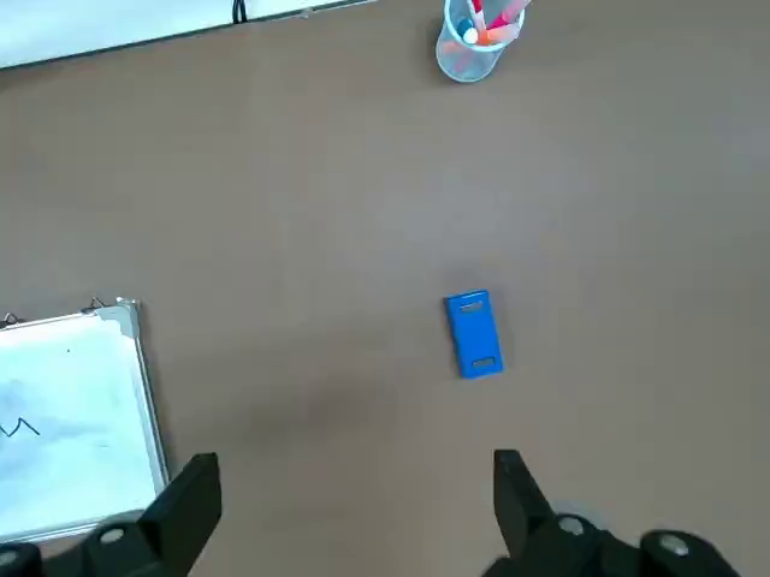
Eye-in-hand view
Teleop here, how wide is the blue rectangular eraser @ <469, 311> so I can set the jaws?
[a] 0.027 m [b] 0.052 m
b
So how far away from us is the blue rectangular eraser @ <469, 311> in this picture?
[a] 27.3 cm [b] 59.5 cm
b
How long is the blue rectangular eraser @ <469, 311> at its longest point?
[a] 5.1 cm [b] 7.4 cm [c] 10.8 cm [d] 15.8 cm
c
